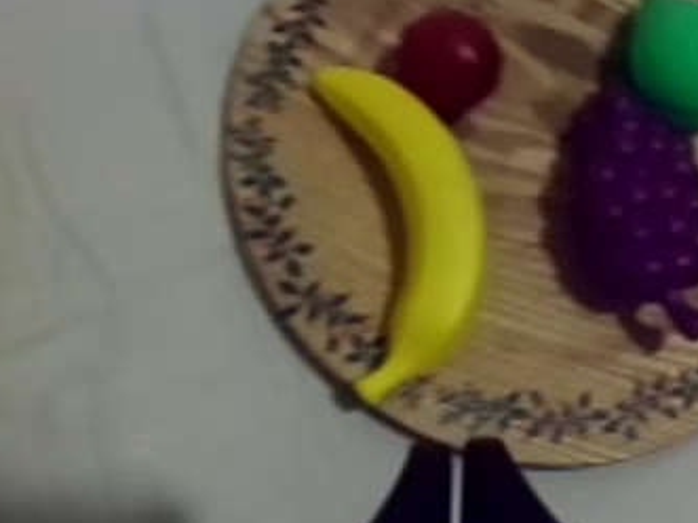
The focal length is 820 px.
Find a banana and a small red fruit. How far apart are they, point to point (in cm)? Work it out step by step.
Banana: pixel (399, 127), depth ≈ 35.9 cm
Small red fruit: pixel (448, 49), depth ≈ 36.2 cm
Offset in the image plane ≈ 4.4 cm
Depth offset = 36.2 − 35.9 = 0.3 cm
Distance = √(offset in the image plane² + depth offset²) = √(4.4² + 0.3²) = 4.4 cm
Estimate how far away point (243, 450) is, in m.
0.35
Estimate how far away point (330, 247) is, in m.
0.37
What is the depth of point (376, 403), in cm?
35.3
